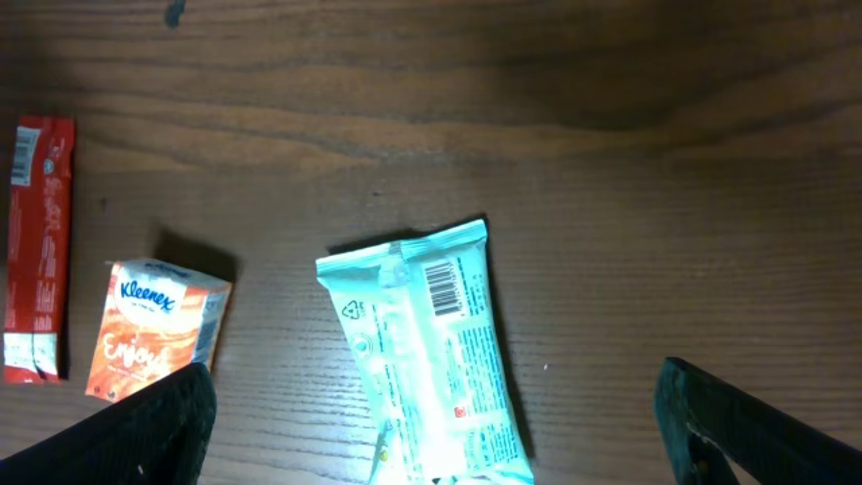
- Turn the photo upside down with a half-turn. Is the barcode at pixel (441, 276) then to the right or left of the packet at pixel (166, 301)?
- left
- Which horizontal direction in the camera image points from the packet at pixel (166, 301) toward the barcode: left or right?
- right
